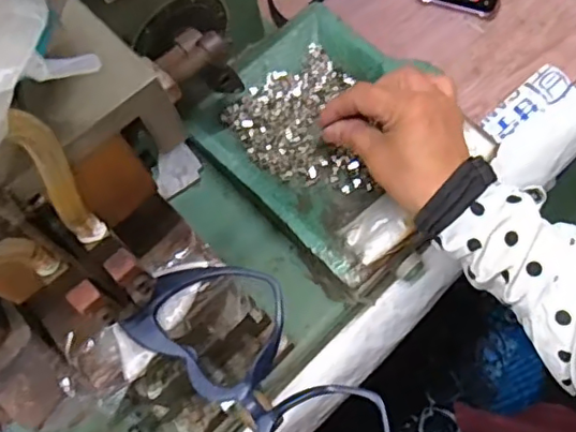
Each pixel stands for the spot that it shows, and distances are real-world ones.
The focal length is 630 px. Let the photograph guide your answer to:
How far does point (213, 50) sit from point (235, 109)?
9.05 inches

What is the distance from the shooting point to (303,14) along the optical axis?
1.632 feet

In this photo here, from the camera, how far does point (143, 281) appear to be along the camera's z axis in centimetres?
27.3

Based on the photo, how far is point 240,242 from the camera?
0.46 m

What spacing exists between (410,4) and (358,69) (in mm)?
139

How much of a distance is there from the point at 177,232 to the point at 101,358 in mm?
65

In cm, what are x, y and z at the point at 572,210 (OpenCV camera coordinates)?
(59.0, -1.1, 124.5)

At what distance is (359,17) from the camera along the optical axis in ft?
1.88

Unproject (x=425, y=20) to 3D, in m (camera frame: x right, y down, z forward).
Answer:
(0.129, -0.184, 0.562)

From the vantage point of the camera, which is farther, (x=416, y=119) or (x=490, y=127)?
(x=490, y=127)

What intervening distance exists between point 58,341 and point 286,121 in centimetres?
22.8

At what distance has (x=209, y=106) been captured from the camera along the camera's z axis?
1.539 feet

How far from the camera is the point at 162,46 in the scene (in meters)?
0.41

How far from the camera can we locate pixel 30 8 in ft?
0.46

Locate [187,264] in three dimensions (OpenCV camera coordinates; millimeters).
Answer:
(-45, 21, 305)

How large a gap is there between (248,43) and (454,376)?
71.2 cm

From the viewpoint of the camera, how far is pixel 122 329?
301 mm

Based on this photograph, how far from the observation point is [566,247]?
0.37 meters

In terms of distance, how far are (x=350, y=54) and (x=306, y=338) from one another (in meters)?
0.22
